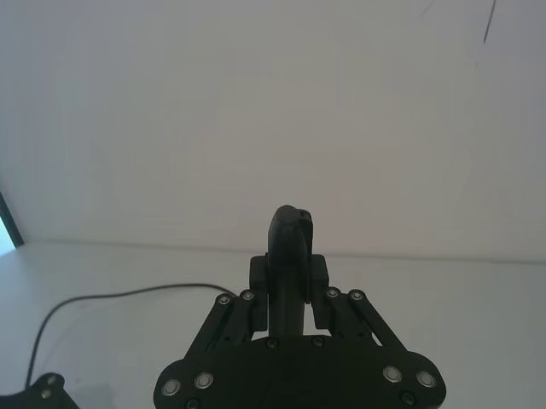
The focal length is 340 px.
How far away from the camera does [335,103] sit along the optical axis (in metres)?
0.491

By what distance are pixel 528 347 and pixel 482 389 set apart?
88mm

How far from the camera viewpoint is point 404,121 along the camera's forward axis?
1.559 ft

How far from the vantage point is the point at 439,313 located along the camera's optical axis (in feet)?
1.348

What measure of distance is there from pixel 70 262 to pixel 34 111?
30.7 centimetres

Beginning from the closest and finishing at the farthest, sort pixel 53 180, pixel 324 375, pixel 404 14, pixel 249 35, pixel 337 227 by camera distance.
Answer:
pixel 324 375 < pixel 404 14 < pixel 249 35 < pixel 337 227 < pixel 53 180

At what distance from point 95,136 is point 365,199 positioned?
51.5 centimetres

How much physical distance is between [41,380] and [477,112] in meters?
0.545

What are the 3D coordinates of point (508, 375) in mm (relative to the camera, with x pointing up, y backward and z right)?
(-165, -321, 226)

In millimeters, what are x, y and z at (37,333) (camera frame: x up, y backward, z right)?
(-185, -475, -340)

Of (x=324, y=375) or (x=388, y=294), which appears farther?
(x=388, y=294)

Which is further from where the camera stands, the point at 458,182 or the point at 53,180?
the point at 53,180

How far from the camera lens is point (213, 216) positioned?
64.5cm

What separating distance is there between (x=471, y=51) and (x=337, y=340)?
0.454 metres

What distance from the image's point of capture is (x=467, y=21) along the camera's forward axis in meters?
0.412

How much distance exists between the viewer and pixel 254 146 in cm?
55.7

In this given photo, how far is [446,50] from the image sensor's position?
430 mm

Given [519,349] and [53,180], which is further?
[53,180]

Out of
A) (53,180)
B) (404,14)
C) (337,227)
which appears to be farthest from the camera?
(53,180)

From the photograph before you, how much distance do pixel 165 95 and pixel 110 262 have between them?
332 mm

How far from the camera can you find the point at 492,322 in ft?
1.276

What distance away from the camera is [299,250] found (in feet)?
0.506

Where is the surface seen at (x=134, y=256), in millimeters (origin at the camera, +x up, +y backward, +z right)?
(-101, -651, -273)
